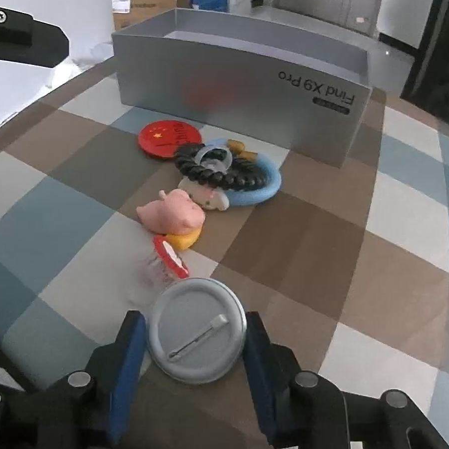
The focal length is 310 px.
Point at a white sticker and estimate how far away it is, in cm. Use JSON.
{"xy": [120, 4], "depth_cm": 85.0}
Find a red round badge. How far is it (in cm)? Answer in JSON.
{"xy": [159, 140], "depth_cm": 19.0}
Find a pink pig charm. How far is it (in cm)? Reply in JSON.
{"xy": [173, 214], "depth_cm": 13.8}
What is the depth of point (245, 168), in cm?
17.3
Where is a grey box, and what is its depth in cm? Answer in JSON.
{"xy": [292, 88], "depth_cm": 16.0}
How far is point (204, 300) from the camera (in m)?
0.115
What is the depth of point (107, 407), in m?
0.066
